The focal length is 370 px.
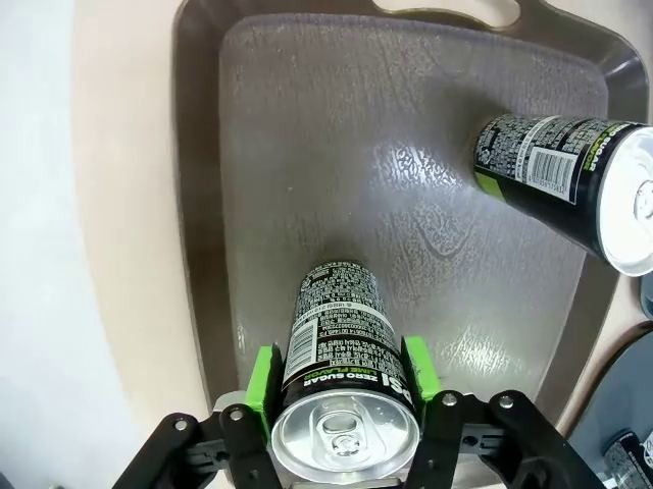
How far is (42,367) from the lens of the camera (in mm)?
282

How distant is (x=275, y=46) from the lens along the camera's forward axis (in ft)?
0.589

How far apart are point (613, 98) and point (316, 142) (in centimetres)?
20.3

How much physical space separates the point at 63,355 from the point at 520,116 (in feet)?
1.300

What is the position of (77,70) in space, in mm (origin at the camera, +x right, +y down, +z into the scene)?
(-161, -116, 180)

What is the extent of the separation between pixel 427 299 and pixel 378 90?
133 millimetres

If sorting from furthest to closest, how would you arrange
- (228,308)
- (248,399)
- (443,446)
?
1. (228,308)
2. (248,399)
3. (443,446)

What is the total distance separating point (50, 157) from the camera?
7.96 inches

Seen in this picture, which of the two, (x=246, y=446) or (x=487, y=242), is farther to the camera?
(x=487, y=242)

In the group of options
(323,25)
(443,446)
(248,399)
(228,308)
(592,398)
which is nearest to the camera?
(443,446)

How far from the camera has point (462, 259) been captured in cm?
22.3

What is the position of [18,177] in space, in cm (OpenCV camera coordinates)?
(-23.4, -5.5, 20.7)

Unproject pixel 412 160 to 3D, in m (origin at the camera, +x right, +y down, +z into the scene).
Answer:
(0.049, -0.050, 0.202)

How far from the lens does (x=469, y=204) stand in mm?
210

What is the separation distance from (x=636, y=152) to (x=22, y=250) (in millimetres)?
377

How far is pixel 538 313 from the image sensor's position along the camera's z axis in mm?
238

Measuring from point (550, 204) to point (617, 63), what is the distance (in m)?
0.157

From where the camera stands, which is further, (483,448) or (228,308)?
(228,308)

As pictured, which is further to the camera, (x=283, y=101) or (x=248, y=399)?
(x=283, y=101)

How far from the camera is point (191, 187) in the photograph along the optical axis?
0.192 metres

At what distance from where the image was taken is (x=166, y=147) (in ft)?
0.656

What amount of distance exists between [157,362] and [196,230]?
0.129 metres

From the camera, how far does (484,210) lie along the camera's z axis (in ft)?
0.693
